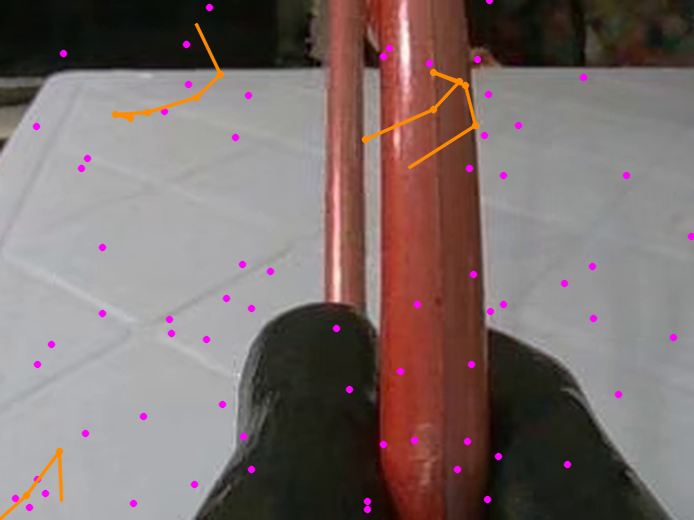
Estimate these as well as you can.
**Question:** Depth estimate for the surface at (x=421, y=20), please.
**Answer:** 8.5 cm.

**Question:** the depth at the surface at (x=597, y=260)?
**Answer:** 44.5 cm.

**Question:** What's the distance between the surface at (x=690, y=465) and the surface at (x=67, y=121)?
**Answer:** 50.1 cm.

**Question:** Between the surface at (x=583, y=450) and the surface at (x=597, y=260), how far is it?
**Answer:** 39.3 cm.

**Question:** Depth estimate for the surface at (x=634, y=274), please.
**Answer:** 43.3 cm.

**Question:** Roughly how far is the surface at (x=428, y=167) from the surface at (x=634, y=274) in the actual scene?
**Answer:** 37.9 cm.

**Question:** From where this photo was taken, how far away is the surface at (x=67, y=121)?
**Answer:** 65.0 cm.

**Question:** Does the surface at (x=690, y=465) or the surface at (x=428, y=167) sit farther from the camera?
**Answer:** The surface at (x=690, y=465).

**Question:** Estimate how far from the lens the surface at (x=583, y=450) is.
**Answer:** 6.6 cm.

